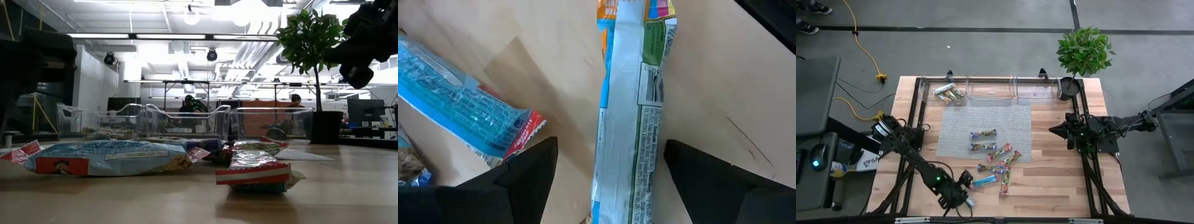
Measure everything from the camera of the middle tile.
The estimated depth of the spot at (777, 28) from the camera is 0.107m.
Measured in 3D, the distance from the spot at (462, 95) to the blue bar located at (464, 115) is 0.014m.
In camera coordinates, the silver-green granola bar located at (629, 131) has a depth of 0.099m.
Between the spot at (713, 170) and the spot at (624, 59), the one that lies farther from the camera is the spot at (624, 59).
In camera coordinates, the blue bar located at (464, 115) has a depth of 0.112m.
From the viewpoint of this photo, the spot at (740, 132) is 0.109m away.
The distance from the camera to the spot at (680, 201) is 0.112m.
